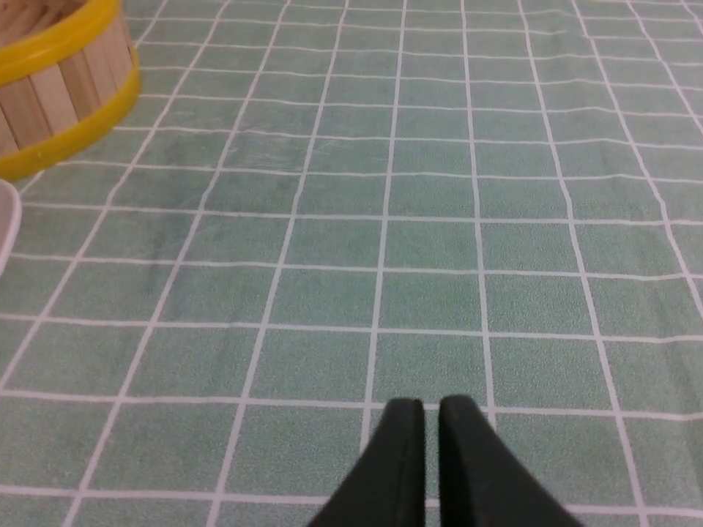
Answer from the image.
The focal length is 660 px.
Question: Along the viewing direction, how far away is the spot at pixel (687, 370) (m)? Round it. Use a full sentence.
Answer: The scene depth at the spot at pixel (687, 370) is 0.25m.

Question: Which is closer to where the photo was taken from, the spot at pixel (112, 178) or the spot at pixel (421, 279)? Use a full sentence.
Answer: Comparing the spot at pixel (112, 178) and the spot at pixel (421, 279), the smaller distance from the camera belongs to the spot at pixel (421, 279).

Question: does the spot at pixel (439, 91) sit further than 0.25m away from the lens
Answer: yes

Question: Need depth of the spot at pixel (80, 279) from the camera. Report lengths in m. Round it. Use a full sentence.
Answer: Relative to the camera, the spot at pixel (80, 279) sits at a depth of 0.32m.

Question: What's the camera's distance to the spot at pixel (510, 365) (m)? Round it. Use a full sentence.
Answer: The range from the camera to the spot at pixel (510, 365) is 0.26m.

